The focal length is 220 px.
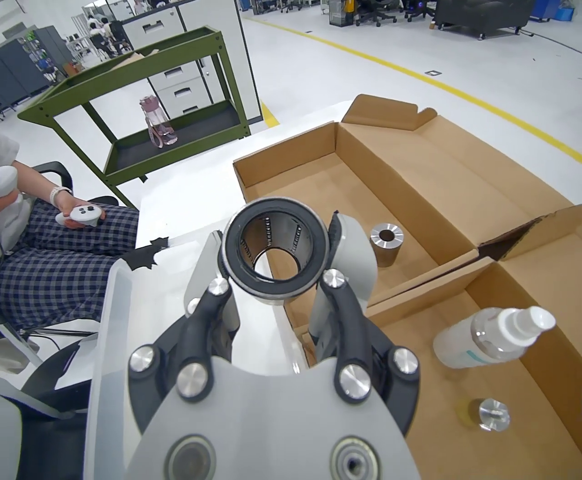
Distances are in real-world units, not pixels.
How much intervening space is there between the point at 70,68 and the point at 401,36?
658.2cm

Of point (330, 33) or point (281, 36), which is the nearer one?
point (330, 33)

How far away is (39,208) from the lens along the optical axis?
0.585 m

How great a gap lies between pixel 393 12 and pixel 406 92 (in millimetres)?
3249

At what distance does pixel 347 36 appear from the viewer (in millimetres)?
3031

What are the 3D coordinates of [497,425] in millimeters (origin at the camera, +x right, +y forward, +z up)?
(173, 147, -155)

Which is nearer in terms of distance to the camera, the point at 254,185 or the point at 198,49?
the point at 254,185

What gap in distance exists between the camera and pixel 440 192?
0.907ft

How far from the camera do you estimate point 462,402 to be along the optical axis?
0.642ft

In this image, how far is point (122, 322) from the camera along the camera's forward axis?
254 millimetres

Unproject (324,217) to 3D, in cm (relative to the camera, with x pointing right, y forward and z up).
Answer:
(7.1, 36.4, 2.2)

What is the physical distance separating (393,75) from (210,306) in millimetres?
2679

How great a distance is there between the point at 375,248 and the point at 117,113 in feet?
11.968

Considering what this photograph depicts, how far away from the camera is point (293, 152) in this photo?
426mm

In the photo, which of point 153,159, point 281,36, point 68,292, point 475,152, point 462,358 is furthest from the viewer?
point 281,36

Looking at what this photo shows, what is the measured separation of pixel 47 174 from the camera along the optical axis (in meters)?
0.690

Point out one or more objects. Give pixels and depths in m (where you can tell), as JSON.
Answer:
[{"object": "linear bearing", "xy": [277, 246]}, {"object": "bottle", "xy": [485, 339], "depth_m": 0.146}]

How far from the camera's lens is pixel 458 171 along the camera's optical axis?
0.354m
